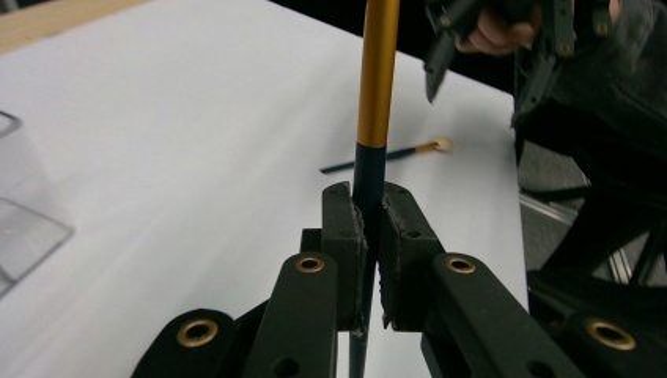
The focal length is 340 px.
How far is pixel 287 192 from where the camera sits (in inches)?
11.05

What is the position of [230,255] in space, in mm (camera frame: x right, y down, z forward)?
(-70, 45, 232)

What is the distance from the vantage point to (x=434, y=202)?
316 mm

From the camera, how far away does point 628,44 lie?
0.947ft

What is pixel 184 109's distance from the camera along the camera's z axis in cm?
31.8

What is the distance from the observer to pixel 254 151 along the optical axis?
0.996 feet

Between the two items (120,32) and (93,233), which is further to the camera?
(120,32)

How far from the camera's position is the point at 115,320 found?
190mm

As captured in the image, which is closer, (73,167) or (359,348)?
(359,348)

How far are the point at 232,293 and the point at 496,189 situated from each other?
275 millimetres

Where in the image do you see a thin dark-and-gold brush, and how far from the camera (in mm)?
[375, 95], 86 mm

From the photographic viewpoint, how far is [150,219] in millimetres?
236

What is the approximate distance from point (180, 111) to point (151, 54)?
10.1 centimetres

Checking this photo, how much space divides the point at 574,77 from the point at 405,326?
34.2 centimetres

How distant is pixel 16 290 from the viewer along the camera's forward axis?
187 mm

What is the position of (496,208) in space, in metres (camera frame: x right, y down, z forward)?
(0.157, 0.019, 0.329)

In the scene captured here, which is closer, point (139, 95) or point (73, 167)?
point (73, 167)

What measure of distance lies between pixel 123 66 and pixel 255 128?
0.495 ft
